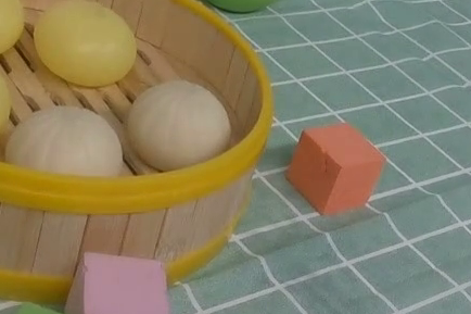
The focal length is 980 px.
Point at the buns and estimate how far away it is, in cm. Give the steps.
Pixel: (67, 139)
Endpoints: (10, 135), (120, 145)
Size in pixels = sqrt((120 - 10)^2 + (145 - 135)^2) = 110 px
Actual size ≈ 4.9 cm
Distance from the camera = focal length * actual size / size in pixels = 980 * 4.9 / 110 = 43.7 cm
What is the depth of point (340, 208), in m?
0.53
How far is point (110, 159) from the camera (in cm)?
43.5
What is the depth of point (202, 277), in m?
0.46
